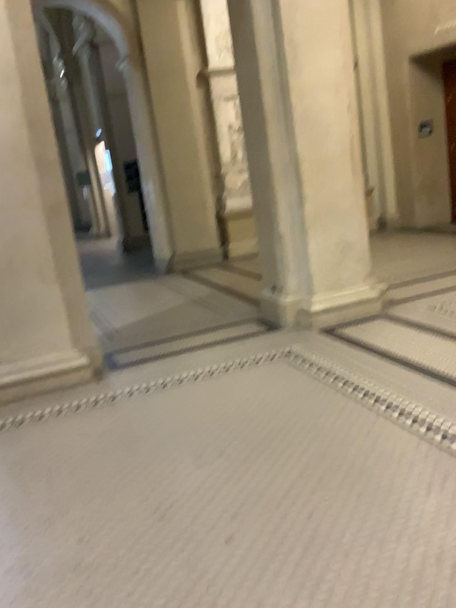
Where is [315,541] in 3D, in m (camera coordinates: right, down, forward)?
(0.35, 0.94, 2.59)

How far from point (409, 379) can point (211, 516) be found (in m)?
1.87

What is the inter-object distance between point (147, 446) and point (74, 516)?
2.41 ft

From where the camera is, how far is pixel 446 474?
2956 millimetres

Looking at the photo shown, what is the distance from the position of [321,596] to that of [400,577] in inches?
11.6

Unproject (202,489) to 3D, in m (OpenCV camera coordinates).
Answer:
(-0.12, 0.89, 3.14)

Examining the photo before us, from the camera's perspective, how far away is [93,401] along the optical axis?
4.59m

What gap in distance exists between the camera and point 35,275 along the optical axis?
4.88 meters

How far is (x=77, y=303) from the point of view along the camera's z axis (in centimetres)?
500

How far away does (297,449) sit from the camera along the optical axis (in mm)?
3414

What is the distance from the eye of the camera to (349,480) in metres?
3.02

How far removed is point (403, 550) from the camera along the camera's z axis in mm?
2456

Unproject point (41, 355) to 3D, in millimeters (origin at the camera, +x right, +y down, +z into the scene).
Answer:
(-1396, 384, 4908)

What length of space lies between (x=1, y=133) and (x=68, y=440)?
2.23 m

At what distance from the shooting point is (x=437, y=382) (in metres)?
4.07

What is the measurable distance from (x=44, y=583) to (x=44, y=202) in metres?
2.99

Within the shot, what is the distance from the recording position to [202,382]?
184 inches
